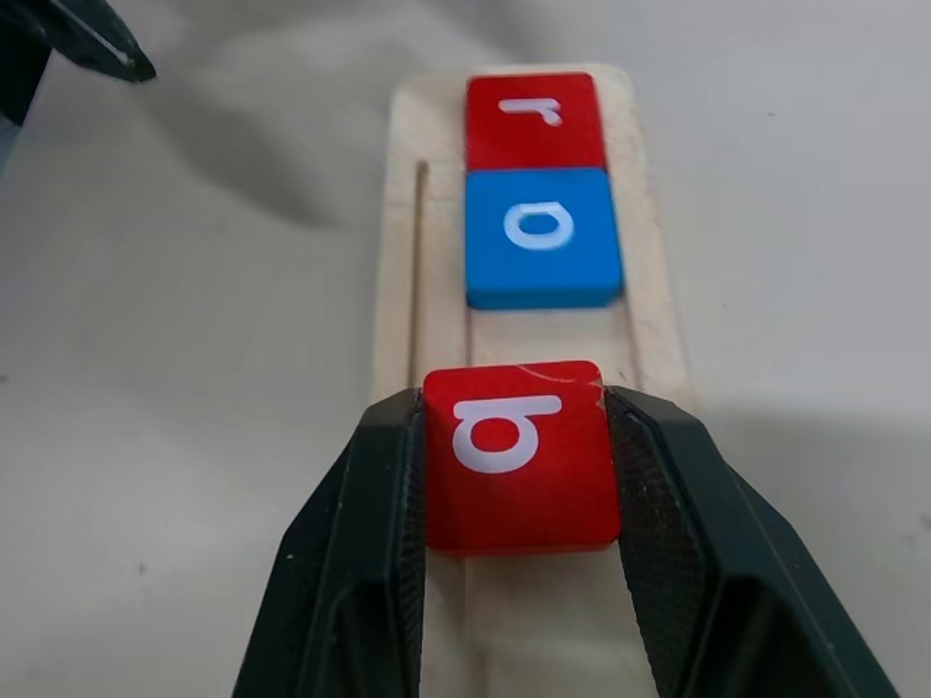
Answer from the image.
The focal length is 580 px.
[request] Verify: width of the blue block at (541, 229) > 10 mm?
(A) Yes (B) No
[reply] (A)
